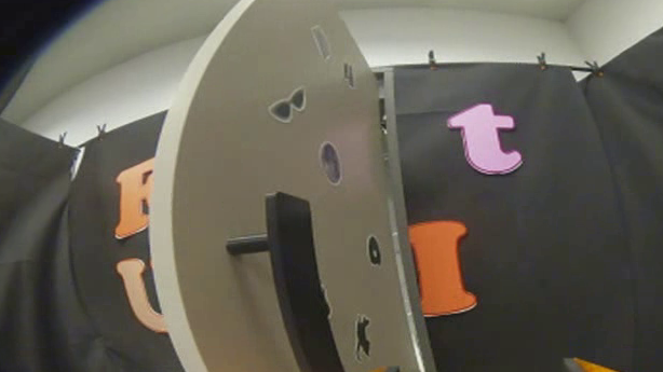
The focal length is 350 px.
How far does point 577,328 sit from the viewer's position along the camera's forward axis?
695mm

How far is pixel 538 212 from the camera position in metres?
0.82

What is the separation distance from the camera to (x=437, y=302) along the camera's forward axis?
0.85 meters

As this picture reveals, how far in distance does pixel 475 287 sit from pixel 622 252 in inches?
17.92

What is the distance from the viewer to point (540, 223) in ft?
2.65

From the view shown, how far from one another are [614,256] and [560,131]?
46.9 centimetres

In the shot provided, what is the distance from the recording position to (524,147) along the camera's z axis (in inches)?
34.80

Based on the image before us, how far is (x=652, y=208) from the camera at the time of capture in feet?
2.05

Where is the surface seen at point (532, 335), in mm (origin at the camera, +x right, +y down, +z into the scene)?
(522, 471, 741)

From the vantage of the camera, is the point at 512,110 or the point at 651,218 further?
the point at 512,110

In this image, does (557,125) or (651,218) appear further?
(557,125)

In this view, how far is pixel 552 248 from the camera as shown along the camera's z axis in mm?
780

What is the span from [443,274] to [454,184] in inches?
11.21

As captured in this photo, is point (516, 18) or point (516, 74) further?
point (516, 18)

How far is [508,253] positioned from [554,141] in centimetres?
41.7

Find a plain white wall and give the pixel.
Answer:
(465, 37)

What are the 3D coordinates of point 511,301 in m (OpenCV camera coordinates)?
(0.465, 0.354, 0.785)

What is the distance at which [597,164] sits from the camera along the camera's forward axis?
2.641ft
